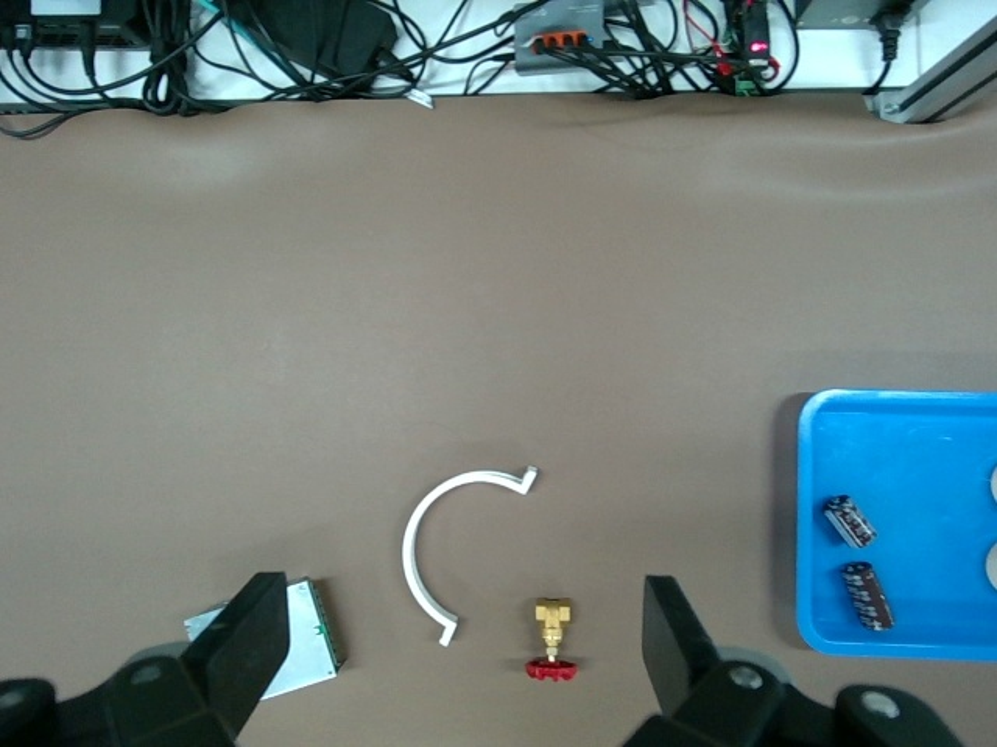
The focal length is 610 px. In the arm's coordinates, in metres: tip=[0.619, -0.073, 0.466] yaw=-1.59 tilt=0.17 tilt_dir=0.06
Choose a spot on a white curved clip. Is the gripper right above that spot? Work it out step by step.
White curved clip: at (521, 486)
Going straight down, the gripper lands at: (501, 479)
Gap right in the image ≈ 0.020 m
Gap up in the image ≈ -0.008 m
Image right, in the arm's axes = (cos(yaw), sin(yaw)) = (cos(-1.59), sin(-1.59)) = (-0.019, -1.000)
Image up, in the arm's axes = (-sin(yaw), cos(yaw)) = (1.000, -0.019)
Move = gap right × image right + gap up × image up = 0.020 × (-0.019, -1.000) + (-0.008) × (1.000, -0.019) = (-0.008, -0.020) m
New position = tip + move = (0.619, -0.073) + (-0.008, -0.020) = (0.611, -0.093) m
Distance to move = √((-0.008)² + (-0.020)²) = 0.022 m
Lined up (within 0.02 m)? 0.022 ≥ 0.02, so no
